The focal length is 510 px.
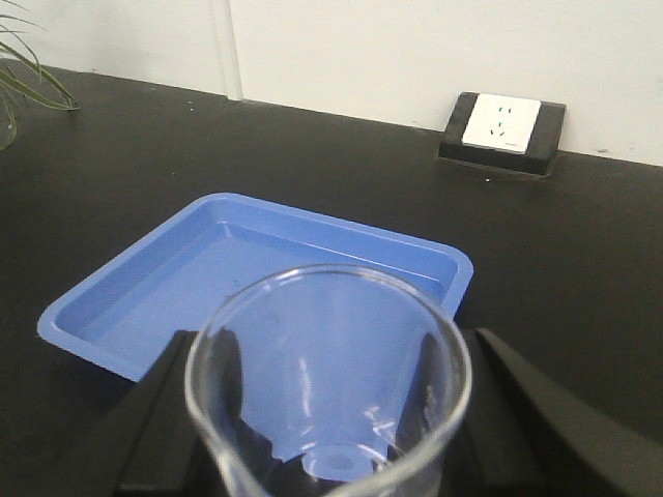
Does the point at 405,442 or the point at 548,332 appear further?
the point at 548,332

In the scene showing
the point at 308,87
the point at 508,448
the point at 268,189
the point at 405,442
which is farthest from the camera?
the point at 308,87

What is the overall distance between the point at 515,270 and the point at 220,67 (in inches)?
27.26

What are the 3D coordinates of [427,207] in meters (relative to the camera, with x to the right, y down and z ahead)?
(0.117, -0.030, 0.628)

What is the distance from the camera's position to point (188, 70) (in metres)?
1.011

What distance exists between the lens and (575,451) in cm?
6.9

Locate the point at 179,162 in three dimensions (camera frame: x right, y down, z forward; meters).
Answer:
(-0.225, -0.104, 0.759)

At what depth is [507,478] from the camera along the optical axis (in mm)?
74

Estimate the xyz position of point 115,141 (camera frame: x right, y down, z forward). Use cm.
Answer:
(-35.1, -14.7, 83.3)

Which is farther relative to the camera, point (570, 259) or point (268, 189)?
point (268, 189)

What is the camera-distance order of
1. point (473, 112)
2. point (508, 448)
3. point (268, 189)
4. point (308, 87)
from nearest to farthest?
point (508, 448), point (268, 189), point (473, 112), point (308, 87)

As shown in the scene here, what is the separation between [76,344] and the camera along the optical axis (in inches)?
16.45

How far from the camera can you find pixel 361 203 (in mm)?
642

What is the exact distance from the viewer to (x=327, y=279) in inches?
4.69

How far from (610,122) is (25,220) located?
77.2 centimetres

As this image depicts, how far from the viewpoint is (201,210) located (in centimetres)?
59.3

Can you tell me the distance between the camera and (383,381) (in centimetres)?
12.3

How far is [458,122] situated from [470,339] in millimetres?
670

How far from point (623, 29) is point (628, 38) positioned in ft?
0.044

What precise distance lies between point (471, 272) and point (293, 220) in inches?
7.87

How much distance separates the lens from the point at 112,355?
0.407 meters

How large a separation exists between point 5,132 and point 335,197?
61.6 centimetres

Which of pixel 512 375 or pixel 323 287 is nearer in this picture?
pixel 512 375
